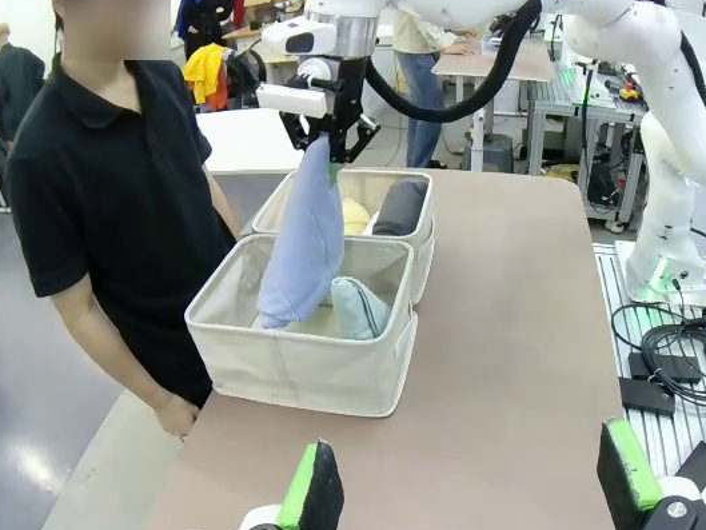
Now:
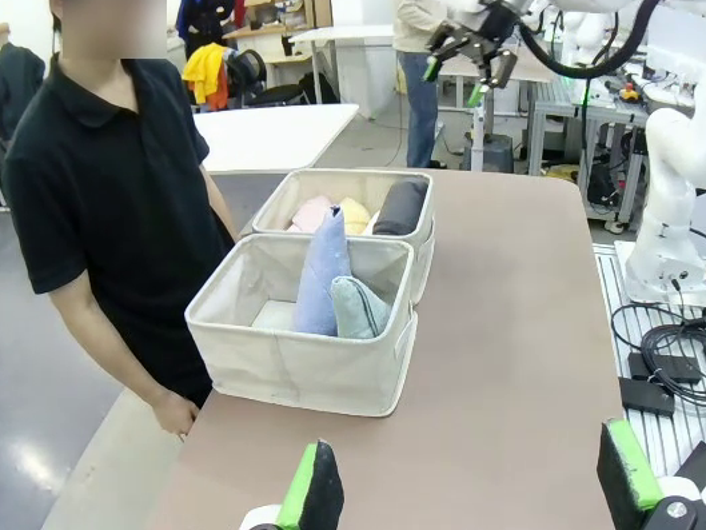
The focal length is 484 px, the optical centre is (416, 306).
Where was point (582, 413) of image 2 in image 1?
[582, 413]
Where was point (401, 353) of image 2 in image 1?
[401, 353]
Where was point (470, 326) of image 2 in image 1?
[470, 326]
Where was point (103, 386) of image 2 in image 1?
[103, 387]
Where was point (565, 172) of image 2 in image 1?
[565, 172]
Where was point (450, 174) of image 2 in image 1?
[450, 174]
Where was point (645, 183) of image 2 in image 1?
[645, 182]
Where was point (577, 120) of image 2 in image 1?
[577, 120]
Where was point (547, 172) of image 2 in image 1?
[547, 172]
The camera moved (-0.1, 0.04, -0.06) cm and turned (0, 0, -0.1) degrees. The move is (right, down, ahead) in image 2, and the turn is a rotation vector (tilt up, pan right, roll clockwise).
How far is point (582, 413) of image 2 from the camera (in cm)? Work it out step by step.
Match in image 1: (582, 413)
Lens distortion: too large to triangulate
Estimated depth ≈ 63.3 cm
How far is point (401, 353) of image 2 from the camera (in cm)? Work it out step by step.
Match in image 1: (401, 353)
Lens distortion: small
With the camera's turn undone = (401, 353) rotated by (0, 0, 0.1) degrees = (401, 353)
Shift in x = 401 - 401 = 0 px, too small to triangulate
Estimated depth ≈ 65.8 cm
